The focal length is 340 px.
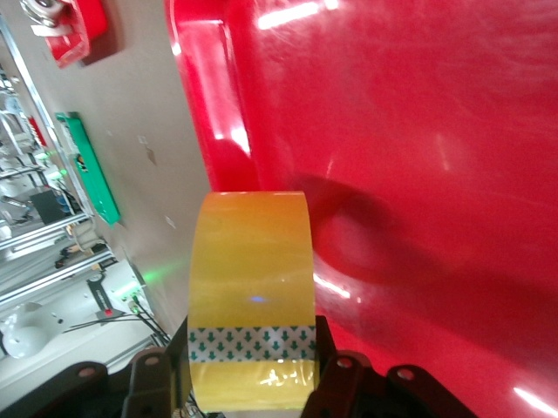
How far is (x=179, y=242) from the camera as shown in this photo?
525 millimetres

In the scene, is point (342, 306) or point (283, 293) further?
point (342, 306)

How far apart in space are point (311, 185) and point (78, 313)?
115.8 cm

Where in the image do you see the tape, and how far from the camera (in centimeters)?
(251,262), 13.2 centimeters

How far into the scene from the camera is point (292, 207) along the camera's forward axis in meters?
0.148

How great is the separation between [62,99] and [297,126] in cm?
102.7

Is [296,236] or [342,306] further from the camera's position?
[342,306]

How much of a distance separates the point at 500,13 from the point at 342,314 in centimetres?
18.9

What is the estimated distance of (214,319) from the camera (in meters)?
0.129

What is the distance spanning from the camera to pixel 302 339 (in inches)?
5.05

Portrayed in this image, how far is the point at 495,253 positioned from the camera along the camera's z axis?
0.427 feet

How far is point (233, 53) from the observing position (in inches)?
8.39

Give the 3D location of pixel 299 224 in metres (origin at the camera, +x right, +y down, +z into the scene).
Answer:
(0.008, 0.006, 0.141)

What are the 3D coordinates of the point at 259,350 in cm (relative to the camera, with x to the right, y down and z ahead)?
(-0.8, 5.4, 12.9)

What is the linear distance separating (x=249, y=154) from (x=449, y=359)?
17.4 cm

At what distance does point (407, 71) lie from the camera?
0.425 feet

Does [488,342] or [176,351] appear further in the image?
[488,342]

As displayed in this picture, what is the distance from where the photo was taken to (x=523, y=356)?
0.138 meters
